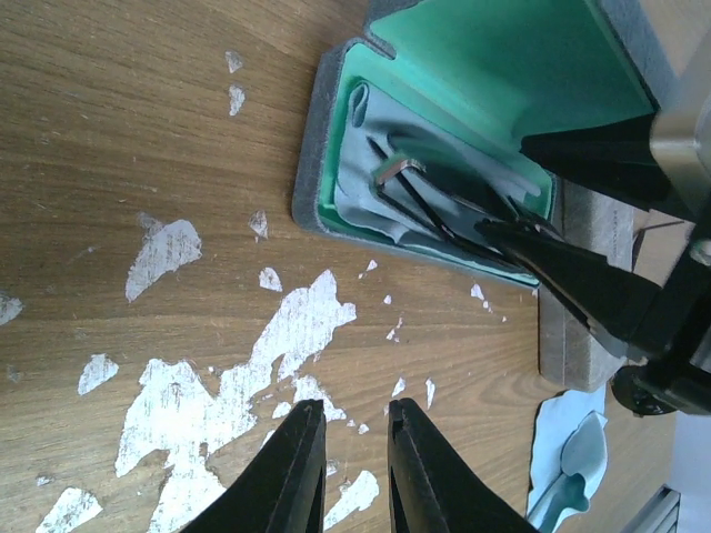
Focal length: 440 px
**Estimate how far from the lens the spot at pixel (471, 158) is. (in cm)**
Estimated at 20.3 cm.

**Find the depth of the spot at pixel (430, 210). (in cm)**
17.5 cm, roughly.

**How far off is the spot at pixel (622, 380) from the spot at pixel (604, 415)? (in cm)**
Around 3.6 cm.

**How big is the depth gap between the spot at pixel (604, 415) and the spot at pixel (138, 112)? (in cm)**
The spot at pixel (604, 415) is 27.2 cm farther back.

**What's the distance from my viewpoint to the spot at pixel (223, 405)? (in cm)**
It's 14.1 cm away.

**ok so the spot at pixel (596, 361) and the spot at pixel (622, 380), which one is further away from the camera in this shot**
That's the spot at pixel (622, 380).

